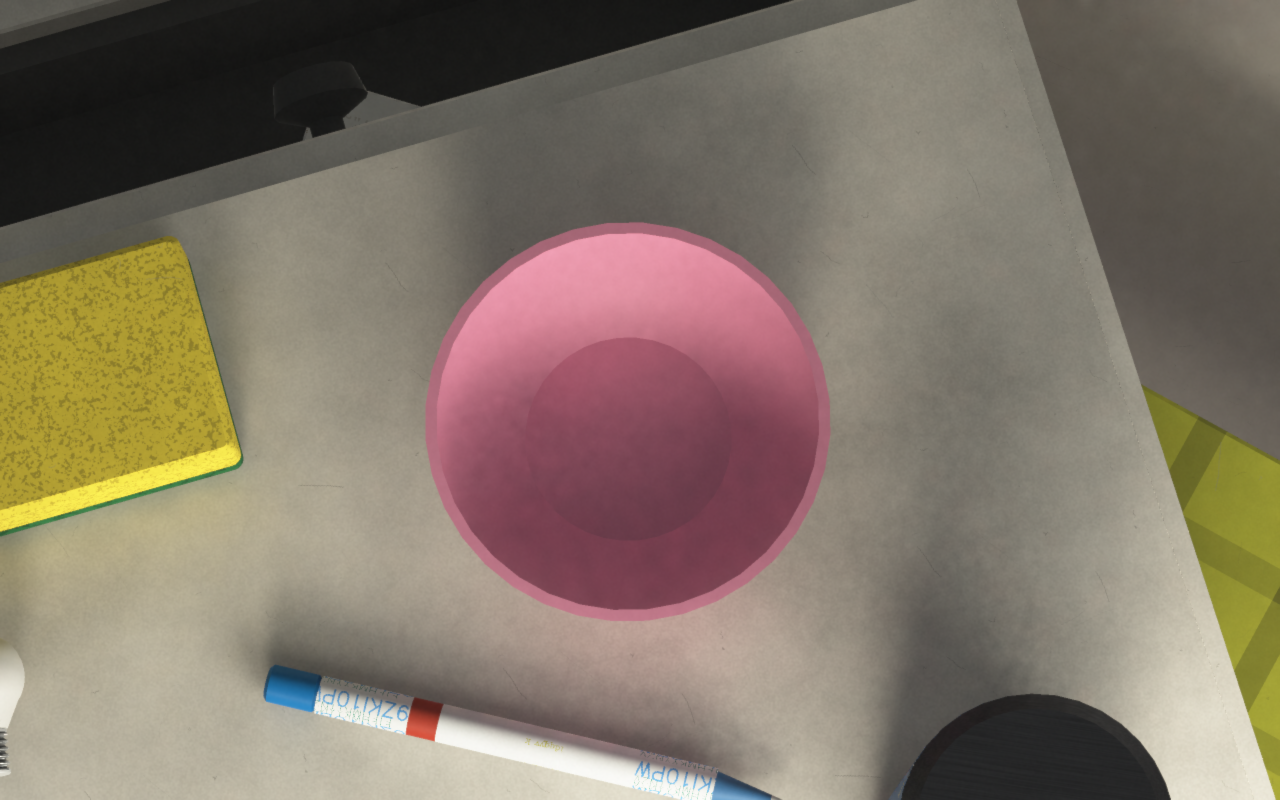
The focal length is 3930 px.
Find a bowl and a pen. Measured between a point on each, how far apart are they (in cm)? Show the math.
Bowl: pixel (627, 421), depth ≈ 106.3 cm
Pen: pixel (503, 737), depth ≈ 104.1 cm
Offset in the image plane ≈ 9.0 cm
Depth offset = 106.3 - 104.1 = 2.2 cm
Total distance = √(offset in the image plane² + depth offset²) = √(9.0² + 2.2²) = 9.3 cm
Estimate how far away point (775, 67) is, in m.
1.085
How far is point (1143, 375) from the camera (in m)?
2.244
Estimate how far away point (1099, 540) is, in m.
1.061
